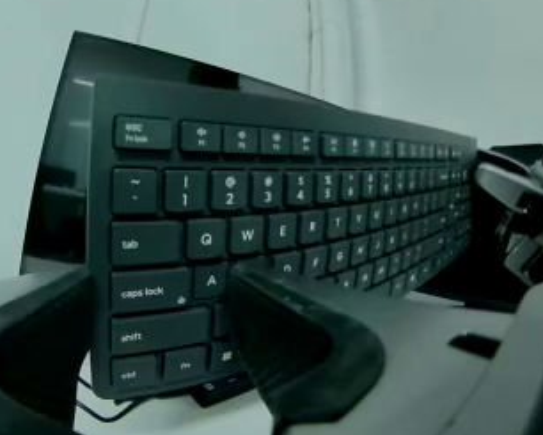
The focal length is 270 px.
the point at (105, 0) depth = 0.388 m
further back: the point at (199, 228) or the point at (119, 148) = The point at (199, 228)
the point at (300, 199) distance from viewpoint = 0.119 m
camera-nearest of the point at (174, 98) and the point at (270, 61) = The point at (174, 98)
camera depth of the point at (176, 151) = 0.088 m
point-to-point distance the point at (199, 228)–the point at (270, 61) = 0.722 m
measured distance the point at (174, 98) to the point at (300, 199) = 0.066 m
